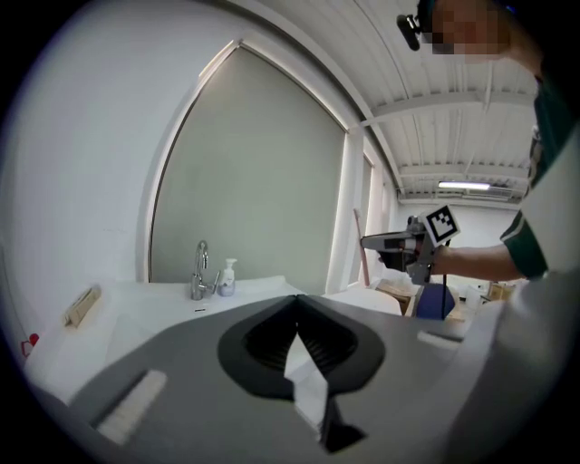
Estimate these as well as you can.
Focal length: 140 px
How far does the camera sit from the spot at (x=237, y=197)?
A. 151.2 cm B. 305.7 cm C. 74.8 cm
C
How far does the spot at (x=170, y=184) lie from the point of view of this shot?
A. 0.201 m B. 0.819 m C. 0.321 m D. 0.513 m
D
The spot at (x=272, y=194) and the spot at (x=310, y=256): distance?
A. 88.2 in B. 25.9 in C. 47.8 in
B
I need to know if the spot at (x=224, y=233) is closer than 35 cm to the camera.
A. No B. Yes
A
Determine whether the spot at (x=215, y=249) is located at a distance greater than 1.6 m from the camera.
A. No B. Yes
A
